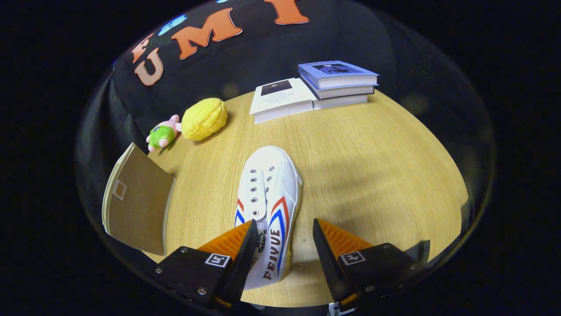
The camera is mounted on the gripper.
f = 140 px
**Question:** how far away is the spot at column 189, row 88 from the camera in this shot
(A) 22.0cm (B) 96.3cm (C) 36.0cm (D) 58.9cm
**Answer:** D

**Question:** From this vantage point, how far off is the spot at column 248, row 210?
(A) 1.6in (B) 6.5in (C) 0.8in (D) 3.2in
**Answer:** B

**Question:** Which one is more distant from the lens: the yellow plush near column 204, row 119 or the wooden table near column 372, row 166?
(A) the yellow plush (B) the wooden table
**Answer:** A

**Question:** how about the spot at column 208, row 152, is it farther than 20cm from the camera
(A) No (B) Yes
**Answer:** B

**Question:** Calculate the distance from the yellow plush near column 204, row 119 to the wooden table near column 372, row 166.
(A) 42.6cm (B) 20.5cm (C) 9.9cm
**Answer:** A

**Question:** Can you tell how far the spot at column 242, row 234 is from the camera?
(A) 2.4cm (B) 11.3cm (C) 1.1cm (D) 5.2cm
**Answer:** B

